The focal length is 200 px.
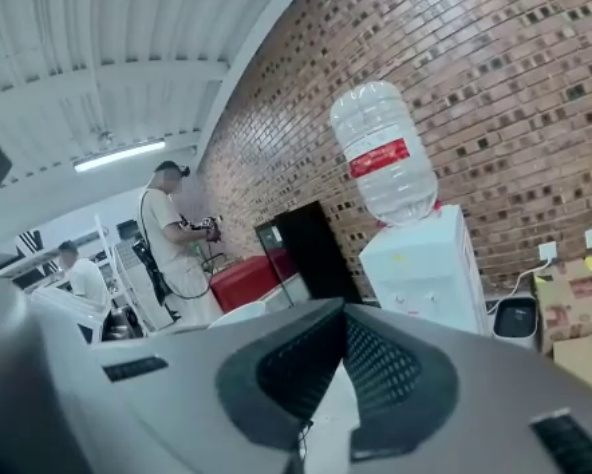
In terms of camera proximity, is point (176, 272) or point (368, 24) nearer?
point (368, 24)

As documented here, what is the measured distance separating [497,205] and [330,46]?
1252 millimetres

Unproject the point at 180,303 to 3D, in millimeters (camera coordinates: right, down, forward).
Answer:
(-826, 480, 1399)

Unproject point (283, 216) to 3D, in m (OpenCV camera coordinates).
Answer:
(-0.081, -0.128, 1.270)

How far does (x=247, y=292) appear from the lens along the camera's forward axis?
149.4 centimetres

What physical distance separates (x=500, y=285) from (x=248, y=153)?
227.9 cm

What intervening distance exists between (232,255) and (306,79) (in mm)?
3263

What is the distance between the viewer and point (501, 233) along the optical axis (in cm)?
64.1

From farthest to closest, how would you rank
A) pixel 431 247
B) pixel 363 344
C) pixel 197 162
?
pixel 197 162, pixel 431 247, pixel 363 344

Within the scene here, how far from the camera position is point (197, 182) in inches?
153.32

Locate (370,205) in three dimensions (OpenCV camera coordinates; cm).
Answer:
(22.0, -9.1, 56.5)

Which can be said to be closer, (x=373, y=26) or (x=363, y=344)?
(x=363, y=344)

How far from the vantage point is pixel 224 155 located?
2.429 meters

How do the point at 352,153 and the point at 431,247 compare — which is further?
the point at 352,153

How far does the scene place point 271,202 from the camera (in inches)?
78.50

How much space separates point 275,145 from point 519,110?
5.309ft

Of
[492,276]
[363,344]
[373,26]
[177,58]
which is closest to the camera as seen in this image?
[363,344]

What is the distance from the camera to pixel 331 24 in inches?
29.88

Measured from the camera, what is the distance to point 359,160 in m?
0.497

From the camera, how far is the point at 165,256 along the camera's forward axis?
1.298 m

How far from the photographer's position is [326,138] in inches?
46.11

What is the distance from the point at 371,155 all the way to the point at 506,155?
666 millimetres

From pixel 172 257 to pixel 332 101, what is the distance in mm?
1427
